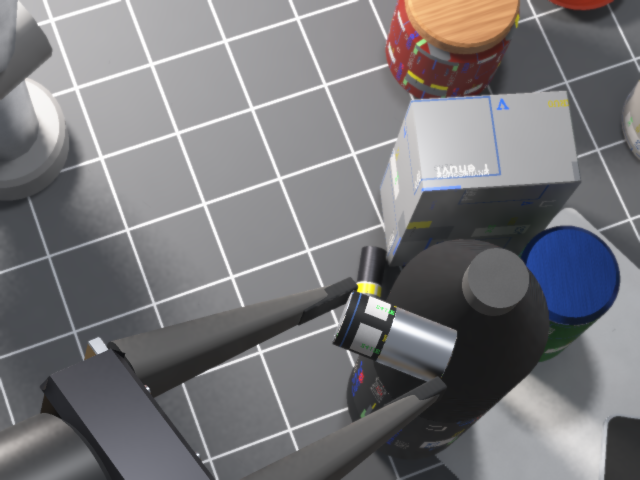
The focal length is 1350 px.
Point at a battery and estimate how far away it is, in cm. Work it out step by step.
Pixel: (394, 337)
Edge pixels: (341, 316), (449, 358)
Apparent size = √((449 - 341)² + (358 - 316)²) = 116 px
Real size ≈ 5.1 cm
Depth = focal length × real size / apparent size = 1350 × 5.1 / 116 = 59.4 cm
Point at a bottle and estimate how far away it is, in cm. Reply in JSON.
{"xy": [481, 348], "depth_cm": 68.5}
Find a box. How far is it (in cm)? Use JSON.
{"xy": [478, 171], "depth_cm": 82.6}
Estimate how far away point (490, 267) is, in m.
0.653
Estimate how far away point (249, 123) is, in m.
1.002
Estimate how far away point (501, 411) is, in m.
0.950
